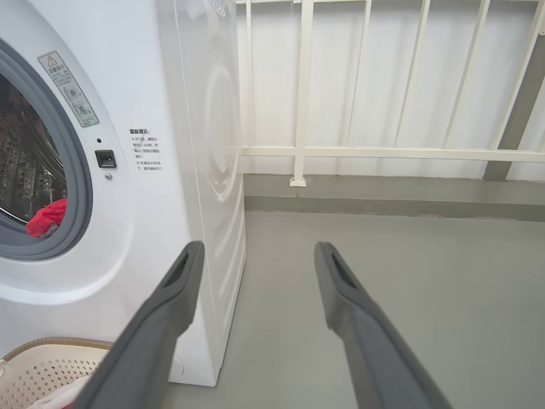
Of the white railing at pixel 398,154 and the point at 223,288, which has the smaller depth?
the point at 223,288

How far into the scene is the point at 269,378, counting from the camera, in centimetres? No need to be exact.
about 55 centimetres

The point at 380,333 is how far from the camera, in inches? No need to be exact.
about 3 inches

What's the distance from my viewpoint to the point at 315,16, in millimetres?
about 1159 millimetres

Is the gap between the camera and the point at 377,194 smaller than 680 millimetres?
no

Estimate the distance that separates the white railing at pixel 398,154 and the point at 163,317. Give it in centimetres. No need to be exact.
about 133 centimetres

